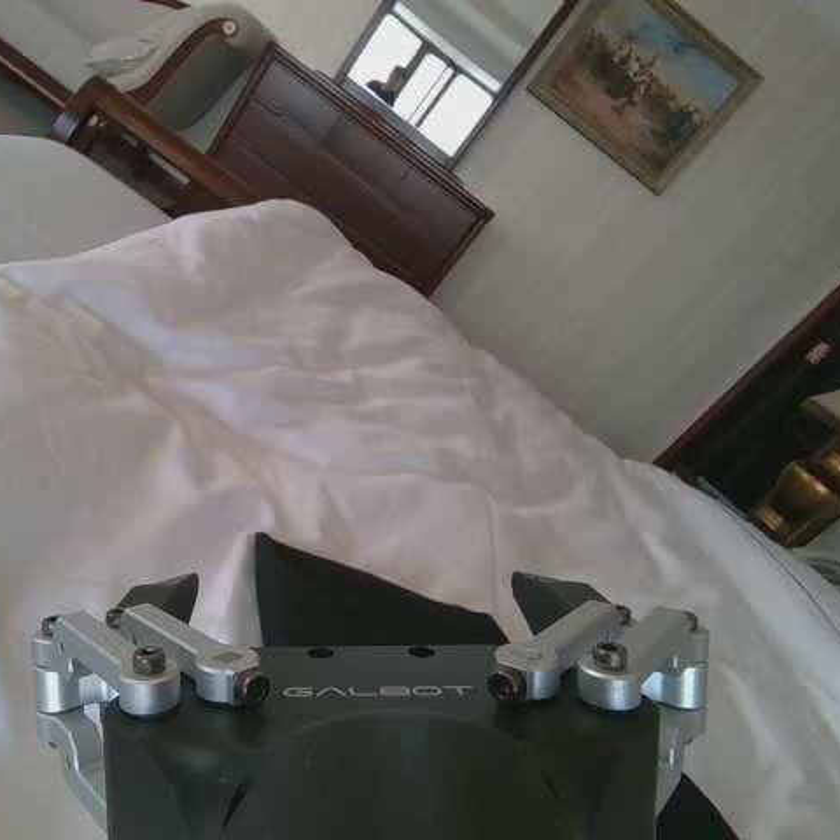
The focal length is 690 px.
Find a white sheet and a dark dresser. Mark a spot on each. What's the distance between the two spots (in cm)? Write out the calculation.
White sheet: at (42, 436), depth ≈ 35.8 cm
Dark dresser: at (294, 139), depth ≈ 287.6 cm
Difference in the image plane ≈ 121.4 cm
Depth difference = 287.6 - 35.8 = 251.8 cm
Total distance = √(difference in the image plane² + depth difference²) = √(121.4² + 251.8²) = 279.5 cm
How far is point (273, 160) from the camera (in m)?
2.915
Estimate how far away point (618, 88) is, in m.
3.094
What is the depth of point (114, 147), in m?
3.186
